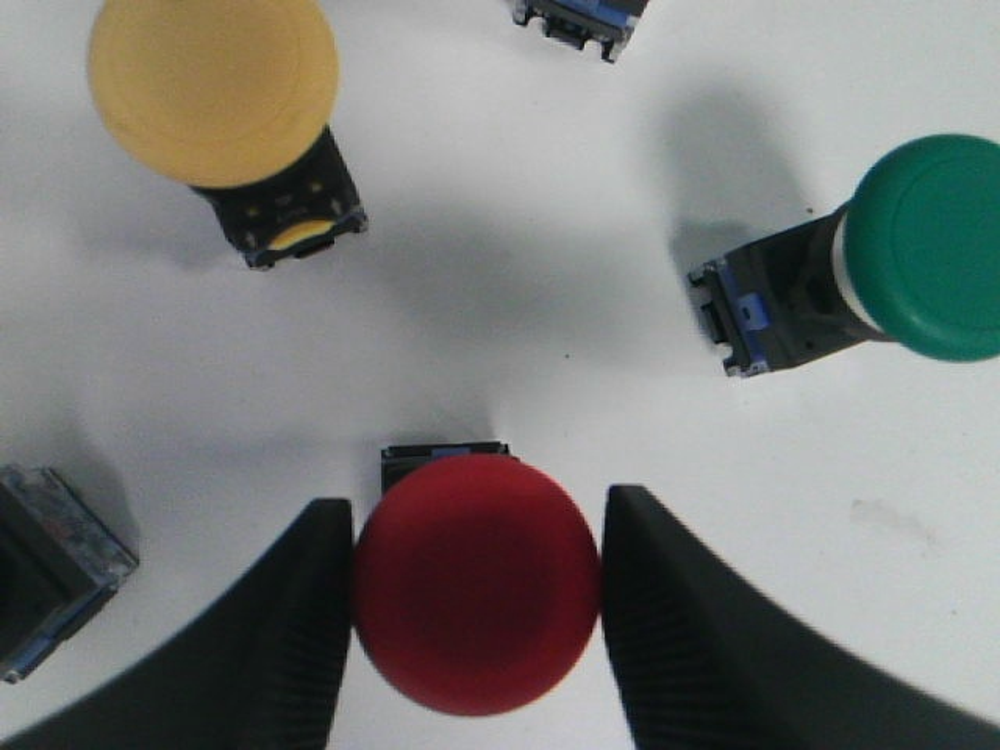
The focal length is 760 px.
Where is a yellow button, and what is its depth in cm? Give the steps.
Location: (213, 89)
Edges: (92, 93), (335, 93)
Span in pixels = 335 - 92 = 243 px
Physical span ≈ 3.8 cm
Depth = focal length × physical span / span in pixels = 760 × 3.8 / 243 = 11.9 cm
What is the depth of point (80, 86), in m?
0.20
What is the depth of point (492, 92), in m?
0.21
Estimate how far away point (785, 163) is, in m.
0.21
